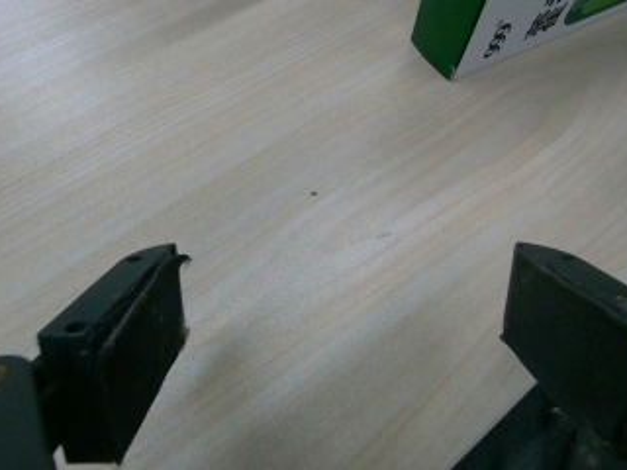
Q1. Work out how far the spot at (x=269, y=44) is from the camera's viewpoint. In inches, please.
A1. Maybe 6.8 inches.

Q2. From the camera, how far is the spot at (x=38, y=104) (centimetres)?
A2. It's roughly 15.5 centimetres from the lens.

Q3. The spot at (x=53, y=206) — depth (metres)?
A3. The depth is 0.134 metres.

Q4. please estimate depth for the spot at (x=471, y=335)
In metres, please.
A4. It's about 0.118 metres away.

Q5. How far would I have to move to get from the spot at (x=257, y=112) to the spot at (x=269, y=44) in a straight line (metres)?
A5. ~0.038 metres

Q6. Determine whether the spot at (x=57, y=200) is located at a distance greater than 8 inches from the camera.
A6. no

